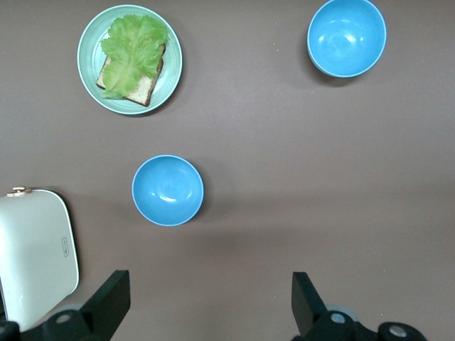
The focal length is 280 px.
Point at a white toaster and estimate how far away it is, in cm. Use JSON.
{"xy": [38, 259], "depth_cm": 47.5}
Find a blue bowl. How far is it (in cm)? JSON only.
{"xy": [346, 30], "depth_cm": 50.7}
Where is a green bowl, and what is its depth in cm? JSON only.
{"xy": [90, 55], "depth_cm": 53.1}
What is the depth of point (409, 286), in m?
0.567
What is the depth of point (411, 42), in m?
0.512
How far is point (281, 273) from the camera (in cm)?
57.5
